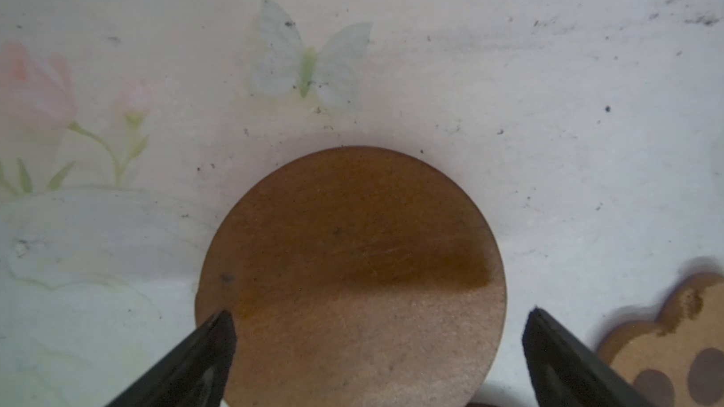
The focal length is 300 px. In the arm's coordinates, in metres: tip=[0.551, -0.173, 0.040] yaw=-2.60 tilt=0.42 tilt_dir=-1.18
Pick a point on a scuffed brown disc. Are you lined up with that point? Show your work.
Scuffed brown disc: pixel (354, 273)
Where the gripper would land: (376, 309)
Gap right in the picture ≈ -0.008 m
Gap up in the picture ≈ 0.013 m
Picture right, in the arm's axes = (cos(yaw), sin(yaw)) = (cos(-2.60), sin(-2.60)) = (-0.857, -0.516)
Picture up, in the arm's axes = (-sin(yaw), cos(yaw)) = (0.516, -0.857)
Move = gap right × picture right + gap up × picture up = -0.008 × (-0.857, -0.516) + 0.013 × (0.516, -0.857) = (0.014, -0.007) m
Goal = tip + move = (0.551, -0.173) + (0.014, -0.007) = (0.565, -0.180) m
Distance to move = √(0.014² + (-0.007)²) = 0.016 m
Lined up (within 0.02 m)? 0.016 < 0.02, so yes
